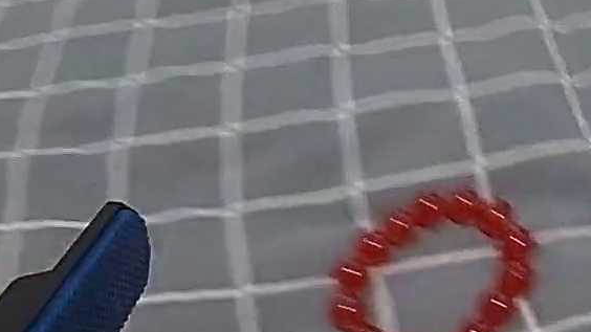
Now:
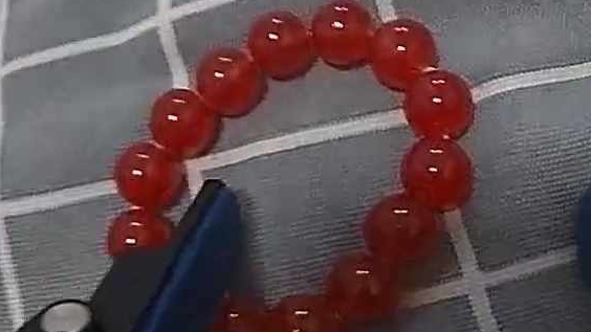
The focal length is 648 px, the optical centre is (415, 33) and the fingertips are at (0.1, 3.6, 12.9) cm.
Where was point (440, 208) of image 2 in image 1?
[517, 295]
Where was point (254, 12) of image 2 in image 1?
[414, 190]
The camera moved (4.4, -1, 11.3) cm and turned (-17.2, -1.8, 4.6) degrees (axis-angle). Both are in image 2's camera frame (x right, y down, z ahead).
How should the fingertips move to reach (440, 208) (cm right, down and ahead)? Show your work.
In image 1: (517, 295)
Lens distortion: too large to triangulate
Estimated depth: about 11.7 cm
Right of the camera = (x - centre x) * depth / focal length = (440 - 415) * 11.7 / 648 = 0.5 cm
Down from the camera = (y - centre y) * depth / focal length = (208 - 33) * 11.7 / 648 = 3.2 cm
Offset = (right, down, depth) - fingertips = (0.5, 3.2, 11.7) - (0.1, 3.6, 12.9) = (0.4, -0.4, -1.2) cm
Between the fingers? yes
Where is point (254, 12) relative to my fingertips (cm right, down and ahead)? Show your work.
In image 1: (414, 190)
Lens distortion: small
With the camera's turn undone = (414, 190) rotated by (17.2, 1.8, -4.6) degrees = (439, -9)
Shift in x = 439 - 254 = 185 px
Pixels from centre = 439 - 415 = 24 px
Depth = (focal length * move right - pixels from centre * move ahead) / shift = (648 * 4.4 - 24 * 11.3) / 185 = (2851.2 - 271.2) / 185 = 2580 / 185 = 13.9 cm
Right of the camera = (x - centre x) * depth / focal length = (254 - 415) * 13.9 / 648 = -3.5 cm
Down from the camera = (y - centre y) * depth / focal length = (12 - 33) * 13.9 / 648 = -0.5 cm
Offset = (right, down, depth) - fingertips = (-3.5, -0.5, 13.9) - (0.1, 3.6, 12.9) = (-3.6, -4.1, 1.0) cm
Between the fingers? no
